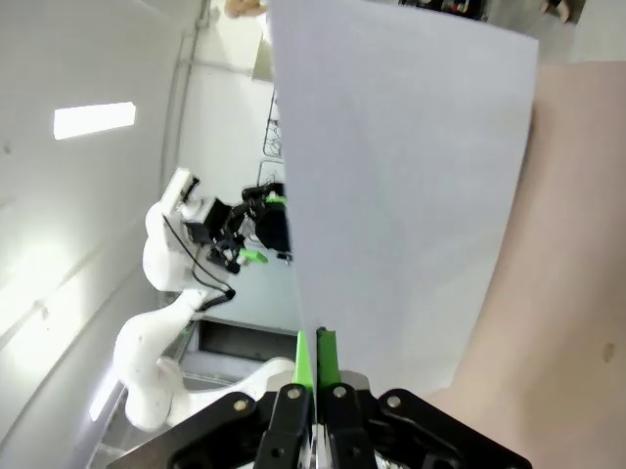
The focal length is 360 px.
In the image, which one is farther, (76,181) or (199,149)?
(199,149)

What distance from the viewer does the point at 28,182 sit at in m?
1.653

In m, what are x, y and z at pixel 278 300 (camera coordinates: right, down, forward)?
(-0.532, 0.754, 4.726)

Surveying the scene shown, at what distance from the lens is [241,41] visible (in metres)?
3.601

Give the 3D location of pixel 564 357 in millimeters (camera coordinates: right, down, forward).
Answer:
(224, 102, 255)

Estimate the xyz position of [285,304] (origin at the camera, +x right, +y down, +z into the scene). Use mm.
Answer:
(-442, 810, 4749)

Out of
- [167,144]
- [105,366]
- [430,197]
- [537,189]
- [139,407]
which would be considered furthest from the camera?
[167,144]

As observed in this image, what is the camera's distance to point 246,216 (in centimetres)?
58.5

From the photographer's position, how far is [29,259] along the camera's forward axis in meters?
1.773

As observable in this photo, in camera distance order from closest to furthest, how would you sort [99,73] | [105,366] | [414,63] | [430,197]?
[414,63]
[430,197]
[99,73]
[105,366]

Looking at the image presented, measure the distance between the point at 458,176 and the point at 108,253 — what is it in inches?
135.32

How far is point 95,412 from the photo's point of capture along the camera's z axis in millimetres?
2701

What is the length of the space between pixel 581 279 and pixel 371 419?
274 mm

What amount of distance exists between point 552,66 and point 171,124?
417.5cm

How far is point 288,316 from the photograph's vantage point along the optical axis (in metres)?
4.817

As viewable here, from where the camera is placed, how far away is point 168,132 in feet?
12.302

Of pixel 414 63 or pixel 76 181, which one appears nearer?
pixel 414 63

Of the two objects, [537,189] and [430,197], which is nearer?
[430,197]

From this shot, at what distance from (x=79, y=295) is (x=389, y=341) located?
3.101 m

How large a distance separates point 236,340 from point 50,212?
11.851 ft

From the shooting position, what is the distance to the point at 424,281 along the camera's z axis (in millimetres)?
156

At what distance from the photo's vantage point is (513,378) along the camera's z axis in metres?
0.320

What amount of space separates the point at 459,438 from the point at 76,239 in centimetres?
298.7
